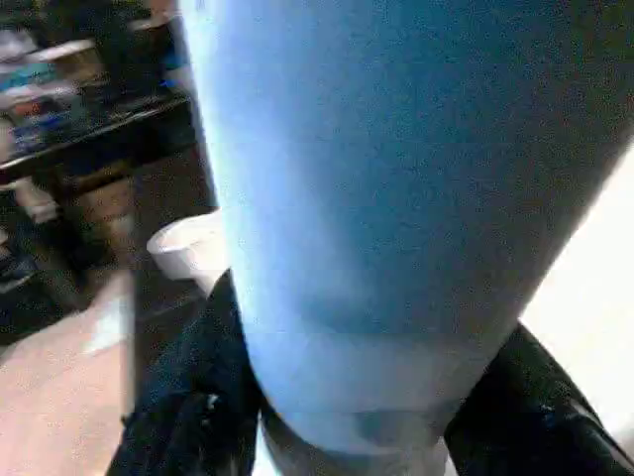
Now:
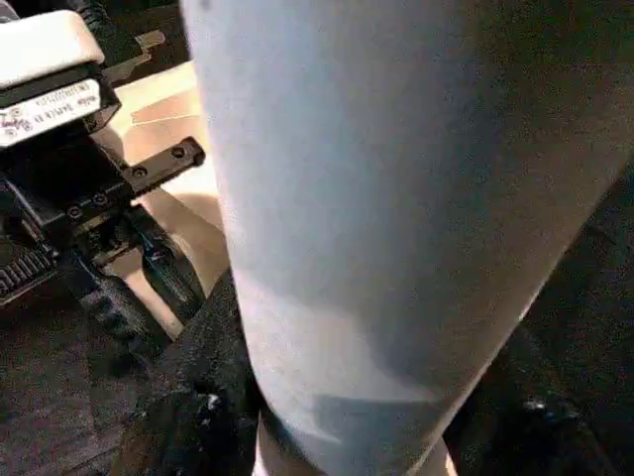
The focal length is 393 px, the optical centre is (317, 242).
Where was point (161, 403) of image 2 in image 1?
on the gripper
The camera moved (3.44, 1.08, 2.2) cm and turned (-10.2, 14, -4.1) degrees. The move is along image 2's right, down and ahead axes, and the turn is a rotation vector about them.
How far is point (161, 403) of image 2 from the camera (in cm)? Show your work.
Match in image 1: it moves with the camera, so can't triangulate
Depth by eye ≈ 6.6 cm
